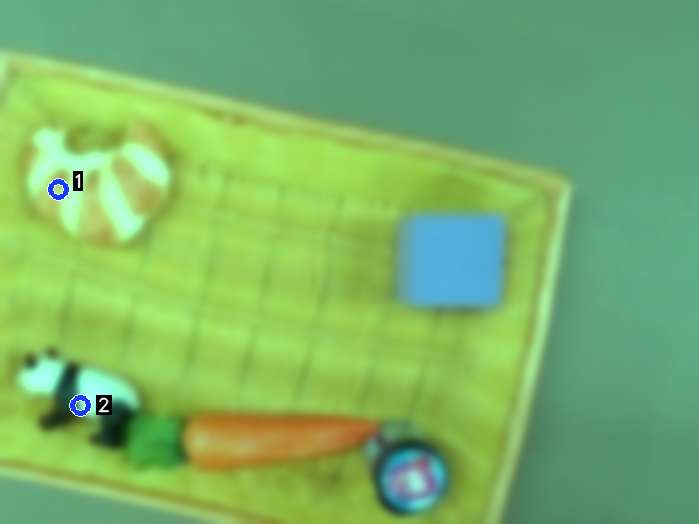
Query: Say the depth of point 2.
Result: About 23.5 inches.
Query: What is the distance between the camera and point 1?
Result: About 23.0 inches.
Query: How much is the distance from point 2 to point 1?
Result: About 6.1 inches.
